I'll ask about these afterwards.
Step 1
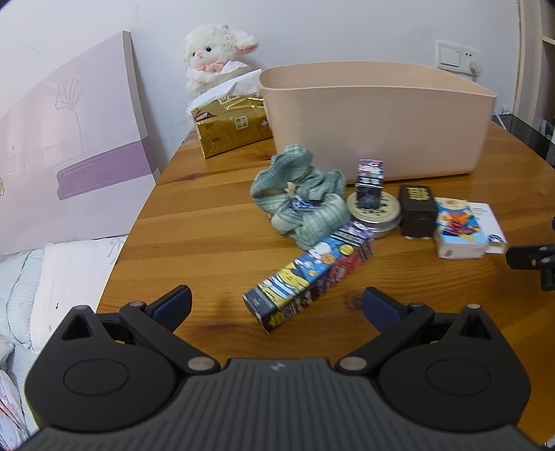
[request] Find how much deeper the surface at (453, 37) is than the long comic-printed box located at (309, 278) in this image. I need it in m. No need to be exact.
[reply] 0.28 metres
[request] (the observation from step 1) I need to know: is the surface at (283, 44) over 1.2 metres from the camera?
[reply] no
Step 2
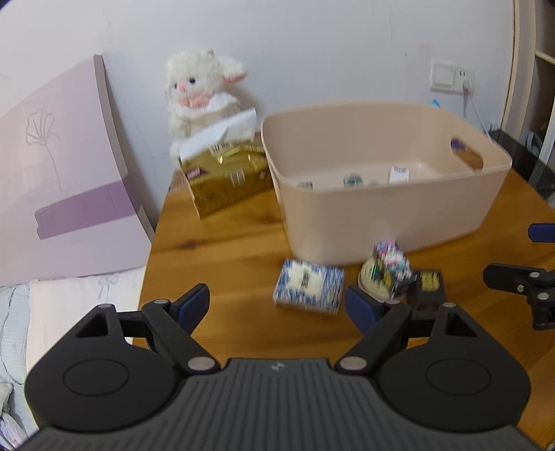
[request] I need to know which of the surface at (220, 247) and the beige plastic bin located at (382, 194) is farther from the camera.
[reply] the surface at (220, 247)
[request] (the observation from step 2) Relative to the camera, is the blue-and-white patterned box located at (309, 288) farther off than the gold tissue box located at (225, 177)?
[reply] no
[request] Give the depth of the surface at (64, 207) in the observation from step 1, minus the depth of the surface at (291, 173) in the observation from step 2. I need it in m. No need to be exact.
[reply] 0.22 metres
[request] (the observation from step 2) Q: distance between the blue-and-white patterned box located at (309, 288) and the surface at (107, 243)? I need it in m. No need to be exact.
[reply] 0.58 metres
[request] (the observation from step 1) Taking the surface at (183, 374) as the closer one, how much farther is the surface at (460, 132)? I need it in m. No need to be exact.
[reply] 0.17 metres
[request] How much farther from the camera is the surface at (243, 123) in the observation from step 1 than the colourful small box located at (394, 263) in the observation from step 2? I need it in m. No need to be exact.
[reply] 0.16 metres
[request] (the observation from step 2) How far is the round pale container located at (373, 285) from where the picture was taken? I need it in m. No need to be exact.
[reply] 0.24 metres
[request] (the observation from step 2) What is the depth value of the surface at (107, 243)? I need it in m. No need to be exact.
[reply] 0.58 metres
